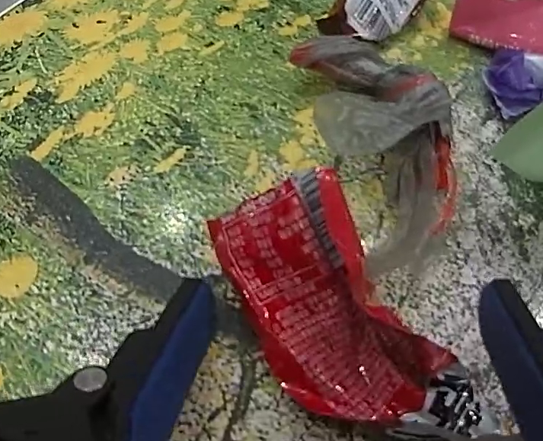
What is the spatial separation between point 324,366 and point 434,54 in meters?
0.173

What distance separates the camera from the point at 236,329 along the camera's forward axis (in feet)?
0.427

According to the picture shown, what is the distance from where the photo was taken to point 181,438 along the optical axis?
0.111 metres

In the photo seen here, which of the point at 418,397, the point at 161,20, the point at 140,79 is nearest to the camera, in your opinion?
the point at 418,397

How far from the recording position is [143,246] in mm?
141

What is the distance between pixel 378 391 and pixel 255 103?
4.58 inches

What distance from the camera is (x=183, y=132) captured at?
167mm

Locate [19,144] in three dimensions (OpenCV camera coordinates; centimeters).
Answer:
(-9.4, -2.5, 15.3)

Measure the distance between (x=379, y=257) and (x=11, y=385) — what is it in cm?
12.0

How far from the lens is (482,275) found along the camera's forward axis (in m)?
0.149

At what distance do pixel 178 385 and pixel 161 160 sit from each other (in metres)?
0.087

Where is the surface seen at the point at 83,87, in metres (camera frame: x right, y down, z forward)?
(-0.077, -0.050, 0.172)

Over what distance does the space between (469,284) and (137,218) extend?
0.363 ft

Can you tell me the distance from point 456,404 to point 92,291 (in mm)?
107

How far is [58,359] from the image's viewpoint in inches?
4.61

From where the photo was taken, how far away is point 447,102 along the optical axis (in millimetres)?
157

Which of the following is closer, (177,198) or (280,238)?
(280,238)

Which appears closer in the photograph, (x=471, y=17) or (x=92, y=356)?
(x=92, y=356)

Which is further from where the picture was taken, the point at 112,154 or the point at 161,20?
the point at 161,20

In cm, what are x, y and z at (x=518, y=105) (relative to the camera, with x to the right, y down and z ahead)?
(11.7, -5.3, 19.6)

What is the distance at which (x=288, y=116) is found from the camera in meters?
0.179

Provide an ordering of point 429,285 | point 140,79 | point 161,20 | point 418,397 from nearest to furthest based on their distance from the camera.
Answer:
point 418,397 → point 429,285 → point 140,79 → point 161,20

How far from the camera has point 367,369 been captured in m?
0.117
